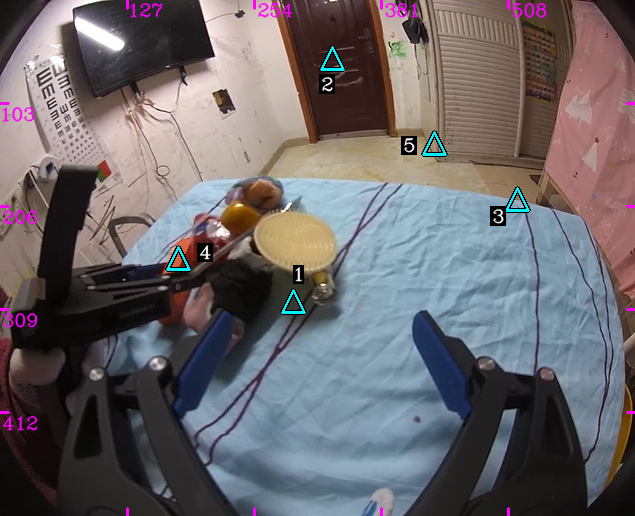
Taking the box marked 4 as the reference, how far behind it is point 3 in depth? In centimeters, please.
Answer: 104.3 centimetres.
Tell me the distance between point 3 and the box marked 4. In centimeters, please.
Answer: 183.9 centimetres.
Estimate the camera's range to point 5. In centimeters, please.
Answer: 168.7 centimetres.
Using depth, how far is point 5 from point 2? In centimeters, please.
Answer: 123.7 centimetres.
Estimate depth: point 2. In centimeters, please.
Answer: 177.7 centimetres.
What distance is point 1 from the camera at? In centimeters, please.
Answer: 17.7 centimetres.
